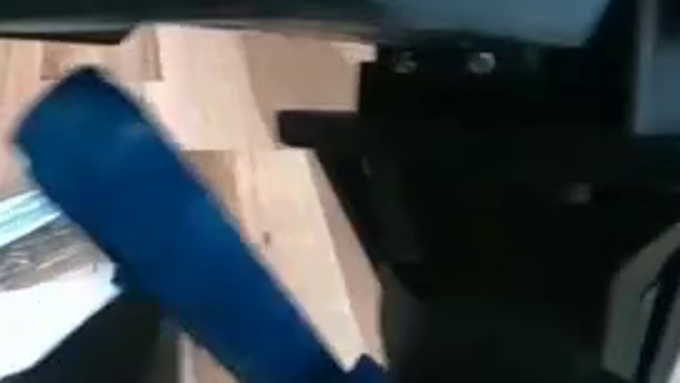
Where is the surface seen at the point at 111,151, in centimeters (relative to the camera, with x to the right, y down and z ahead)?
(-1.8, -0.3, 6.2)

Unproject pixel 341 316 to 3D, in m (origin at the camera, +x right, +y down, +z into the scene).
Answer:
(-0.001, 0.033, 0.218)

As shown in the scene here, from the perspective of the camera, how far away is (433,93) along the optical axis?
0.104 metres

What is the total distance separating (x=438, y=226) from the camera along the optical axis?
0.387 ft

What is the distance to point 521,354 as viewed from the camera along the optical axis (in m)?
0.081

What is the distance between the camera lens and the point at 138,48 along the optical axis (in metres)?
0.298

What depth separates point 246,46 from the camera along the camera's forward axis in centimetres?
31.2

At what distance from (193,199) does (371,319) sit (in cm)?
15.5

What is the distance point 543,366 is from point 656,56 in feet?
0.125

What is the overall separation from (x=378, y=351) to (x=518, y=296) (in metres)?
0.102

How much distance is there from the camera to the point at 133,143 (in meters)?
0.063

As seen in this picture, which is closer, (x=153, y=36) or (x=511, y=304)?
(x=511, y=304)

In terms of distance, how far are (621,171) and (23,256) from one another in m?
0.164

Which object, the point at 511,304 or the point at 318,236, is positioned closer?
the point at 511,304

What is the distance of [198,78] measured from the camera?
0.290 meters

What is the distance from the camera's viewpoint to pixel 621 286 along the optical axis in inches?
4.16

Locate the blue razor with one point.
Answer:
[203,284]

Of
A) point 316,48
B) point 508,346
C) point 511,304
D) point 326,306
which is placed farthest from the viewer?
point 316,48
